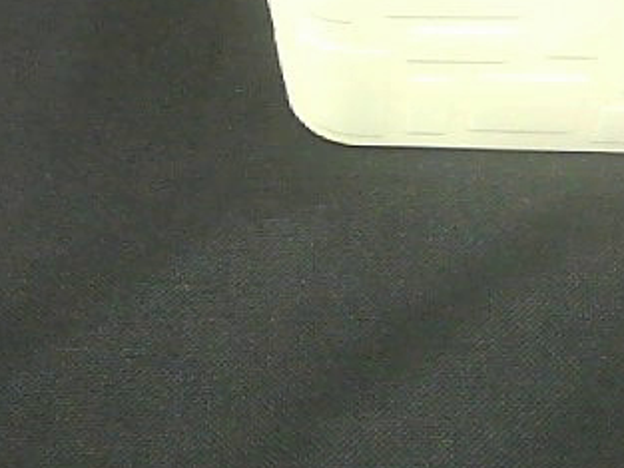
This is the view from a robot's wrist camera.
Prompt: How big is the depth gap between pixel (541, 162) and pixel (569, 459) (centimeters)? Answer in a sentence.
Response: Along the optical axis, pixel (541, 162) is offset behind pixel (569, 459) by 6.4 centimeters.

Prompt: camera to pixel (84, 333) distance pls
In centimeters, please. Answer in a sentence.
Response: The depth of pixel (84, 333) is 33.1 centimeters.

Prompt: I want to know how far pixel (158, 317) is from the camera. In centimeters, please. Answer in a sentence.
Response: The range from the camera to pixel (158, 317) is 33.5 centimeters.

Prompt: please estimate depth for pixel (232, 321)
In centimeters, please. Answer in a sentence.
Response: The camera is separated from pixel (232, 321) by 33.5 centimeters.

